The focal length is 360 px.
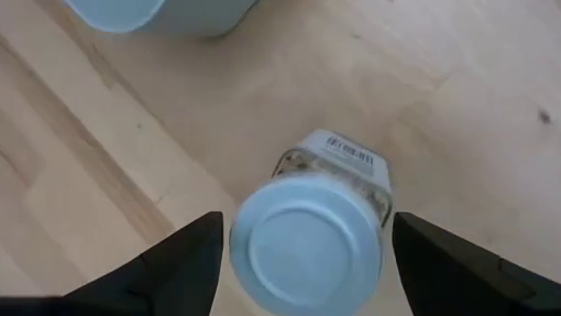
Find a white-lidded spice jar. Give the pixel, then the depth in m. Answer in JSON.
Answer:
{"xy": [306, 251], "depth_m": 0.098}

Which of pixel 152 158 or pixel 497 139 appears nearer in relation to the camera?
pixel 497 139

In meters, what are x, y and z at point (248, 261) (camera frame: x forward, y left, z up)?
(0.101, 0.009, -0.029)

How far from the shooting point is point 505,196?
0.181 meters

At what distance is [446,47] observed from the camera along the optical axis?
176 millimetres

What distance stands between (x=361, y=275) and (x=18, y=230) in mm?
292

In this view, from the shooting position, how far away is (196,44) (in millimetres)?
209

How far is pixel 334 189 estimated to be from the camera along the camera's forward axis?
0.323 ft

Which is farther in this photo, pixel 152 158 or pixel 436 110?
pixel 152 158

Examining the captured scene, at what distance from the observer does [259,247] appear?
0.099m

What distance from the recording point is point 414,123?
186 millimetres

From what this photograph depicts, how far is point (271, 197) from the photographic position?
99 mm

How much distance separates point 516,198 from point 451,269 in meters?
0.134

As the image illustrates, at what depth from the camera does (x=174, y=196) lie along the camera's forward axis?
0.232m

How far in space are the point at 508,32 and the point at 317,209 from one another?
0.141 meters

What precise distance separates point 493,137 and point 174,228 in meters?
0.195

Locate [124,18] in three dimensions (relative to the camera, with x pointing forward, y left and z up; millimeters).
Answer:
(153, 68, 61)

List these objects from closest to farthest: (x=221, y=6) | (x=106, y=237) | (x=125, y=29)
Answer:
(x=125, y=29)
(x=221, y=6)
(x=106, y=237)
